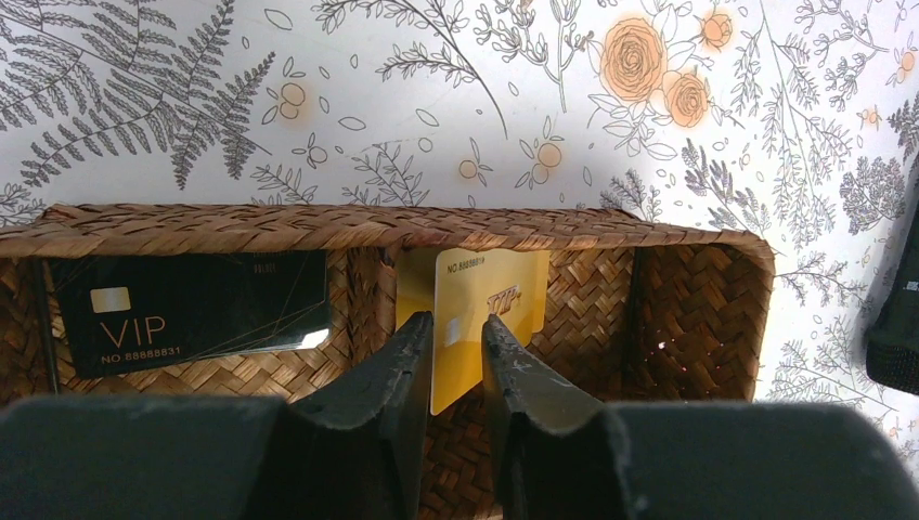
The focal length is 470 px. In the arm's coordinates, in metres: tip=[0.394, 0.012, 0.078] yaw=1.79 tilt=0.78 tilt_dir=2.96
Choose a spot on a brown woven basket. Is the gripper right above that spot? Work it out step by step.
Brown woven basket: at (661, 287)
Spot straight below the gripper: (448, 318)
Gap right in the picture ≈ 0.122 m
Gap up in the picture ≈ -0.006 m, ignoring height (the point only appears above the landing spot because of the viewpoint)
Picture right, in the arm's axes = (cos(yaw), sin(yaw)) = (cos(1.79), sin(1.79)) = (-0.217, 0.976)
Picture up, in the arm's axes = (-sin(yaw), cos(yaw)) = (-0.976, -0.217)
Move = gap right × picture right + gap up × picture up = 0.122 × (-0.217, 0.976) + (-0.006) × (-0.976, -0.217) = (-0.021, 0.120) m
Target = tip + move = (0.394, 0.012) + (-0.021, 0.120) = (0.373, 0.132) m
Distance to move = √((-0.021)² + 0.120²) = 0.122 m
Lined up (within 0.02 m)? 0.122 ≥ 0.02, so no
